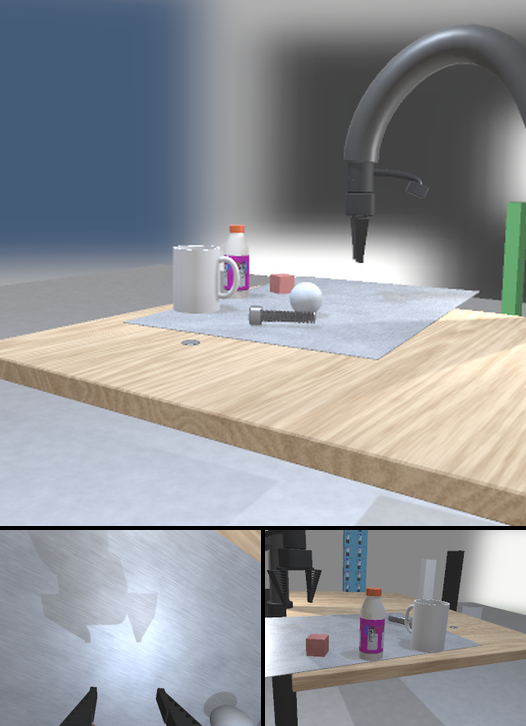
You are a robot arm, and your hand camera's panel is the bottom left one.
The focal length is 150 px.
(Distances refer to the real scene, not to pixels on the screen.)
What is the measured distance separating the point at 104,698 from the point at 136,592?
0.574ft

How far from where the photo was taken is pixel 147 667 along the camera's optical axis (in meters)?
0.232

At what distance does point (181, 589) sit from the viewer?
0.680 ft

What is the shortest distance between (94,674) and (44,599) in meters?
0.128

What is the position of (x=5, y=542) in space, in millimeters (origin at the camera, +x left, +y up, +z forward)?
(141, 95, 166)

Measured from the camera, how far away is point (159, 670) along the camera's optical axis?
0.237 metres

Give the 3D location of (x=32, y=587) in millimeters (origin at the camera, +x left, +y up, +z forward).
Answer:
(122, 50, 181)

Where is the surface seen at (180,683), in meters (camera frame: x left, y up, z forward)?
(-0.081, -0.092, 0.249)

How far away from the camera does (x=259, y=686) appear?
0.270 meters

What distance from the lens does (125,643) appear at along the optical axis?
0.713 ft

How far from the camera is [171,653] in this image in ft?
0.759

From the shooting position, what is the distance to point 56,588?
0.185 meters

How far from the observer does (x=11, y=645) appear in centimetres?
19.5

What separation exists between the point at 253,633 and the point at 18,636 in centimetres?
33.3

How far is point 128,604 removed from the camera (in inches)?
8.00
